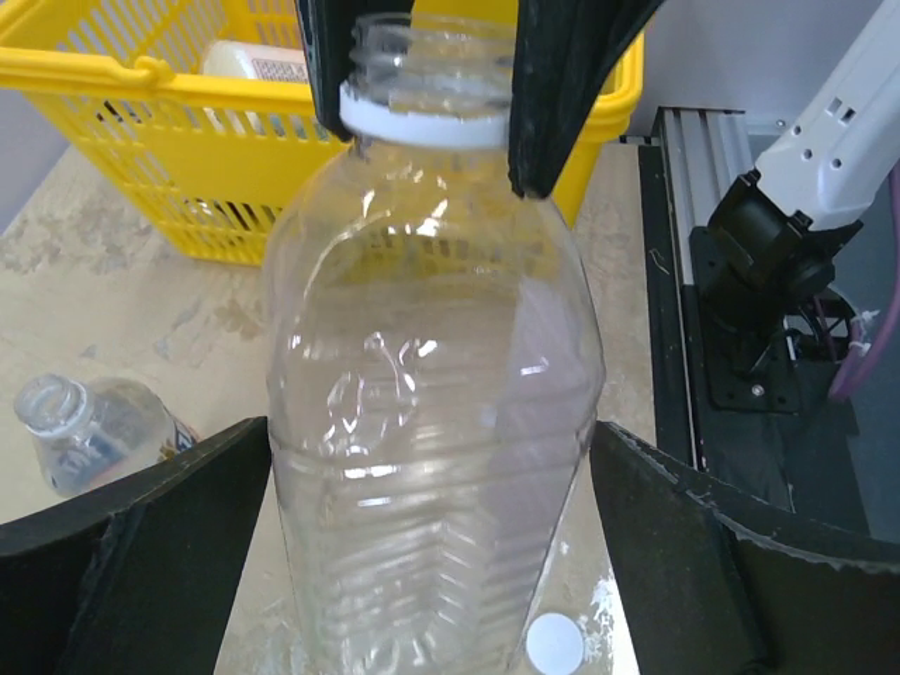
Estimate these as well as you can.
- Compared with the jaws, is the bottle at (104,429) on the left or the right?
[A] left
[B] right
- [A]
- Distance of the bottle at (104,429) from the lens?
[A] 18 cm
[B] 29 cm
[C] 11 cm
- [B]
